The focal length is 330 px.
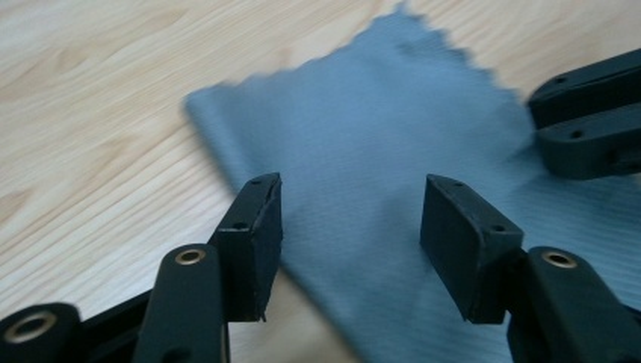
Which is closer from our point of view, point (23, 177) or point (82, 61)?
point (23, 177)

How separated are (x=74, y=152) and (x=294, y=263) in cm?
9.9

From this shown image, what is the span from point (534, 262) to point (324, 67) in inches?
4.68

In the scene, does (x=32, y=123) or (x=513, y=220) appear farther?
(x=32, y=123)

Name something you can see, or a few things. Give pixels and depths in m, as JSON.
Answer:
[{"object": "cloth", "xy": [377, 174], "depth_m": 0.108}]

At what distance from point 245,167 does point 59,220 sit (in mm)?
68

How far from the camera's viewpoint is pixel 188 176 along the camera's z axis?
121 millimetres

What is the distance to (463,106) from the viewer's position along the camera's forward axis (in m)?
0.140

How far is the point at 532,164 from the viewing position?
11.0 centimetres

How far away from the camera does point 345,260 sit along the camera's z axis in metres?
0.091

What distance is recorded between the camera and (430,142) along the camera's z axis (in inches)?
4.75

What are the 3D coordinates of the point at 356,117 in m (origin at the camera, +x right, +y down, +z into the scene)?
(0.015, -0.027, 0.137)

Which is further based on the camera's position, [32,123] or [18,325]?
[32,123]

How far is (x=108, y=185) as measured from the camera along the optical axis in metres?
0.118

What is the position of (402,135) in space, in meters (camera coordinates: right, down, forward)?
(0.033, -0.019, 0.133)

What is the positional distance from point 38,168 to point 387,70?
14.7 centimetres

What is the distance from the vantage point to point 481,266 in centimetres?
6.7

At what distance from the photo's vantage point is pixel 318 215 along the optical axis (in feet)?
0.319
